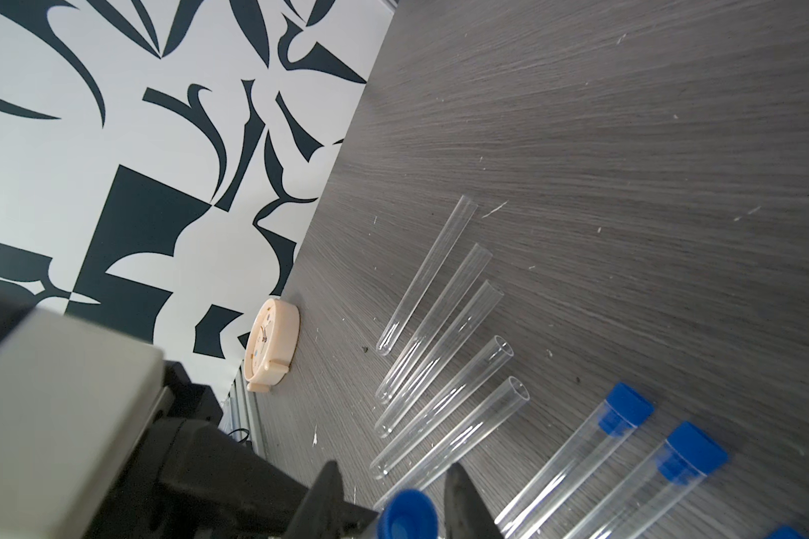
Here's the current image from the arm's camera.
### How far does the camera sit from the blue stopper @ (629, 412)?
About 14.8cm.

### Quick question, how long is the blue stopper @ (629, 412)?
About 2.2cm.

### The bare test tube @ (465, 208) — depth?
About 29.0cm.

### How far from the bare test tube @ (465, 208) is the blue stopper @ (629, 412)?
About 18.8cm.

